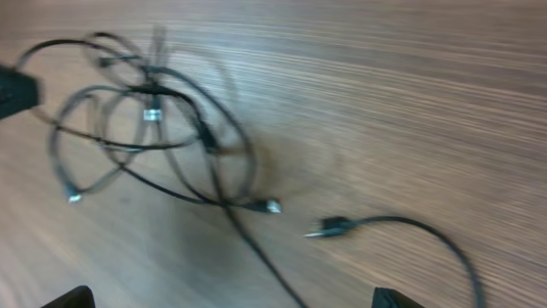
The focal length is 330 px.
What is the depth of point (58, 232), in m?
0.439
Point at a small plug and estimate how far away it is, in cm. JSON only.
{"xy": [333, 226], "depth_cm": 25.2}
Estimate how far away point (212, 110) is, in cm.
32.9
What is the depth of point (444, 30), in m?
0.230
